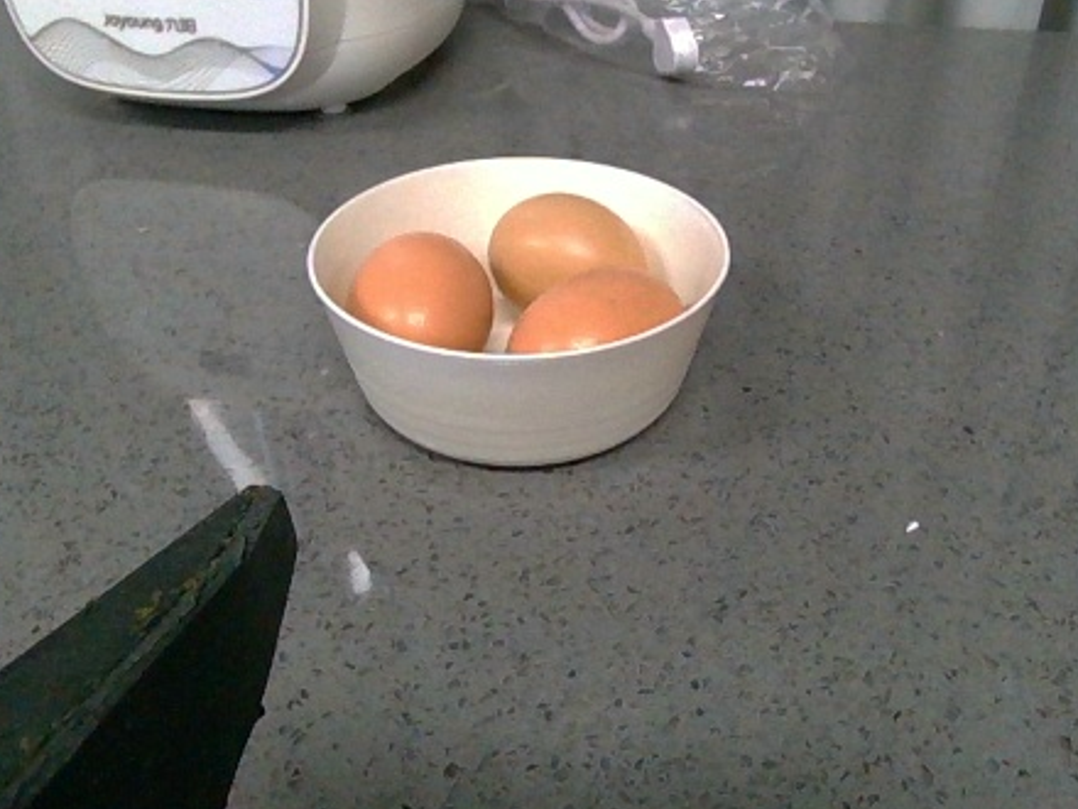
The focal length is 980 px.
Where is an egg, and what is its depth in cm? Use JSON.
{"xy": [422, 290], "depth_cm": 27.5}
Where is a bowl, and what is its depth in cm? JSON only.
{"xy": [515, 364], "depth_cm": 23.3}
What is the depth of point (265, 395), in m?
0.297
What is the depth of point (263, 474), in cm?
26.6
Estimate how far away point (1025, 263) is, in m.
0.378
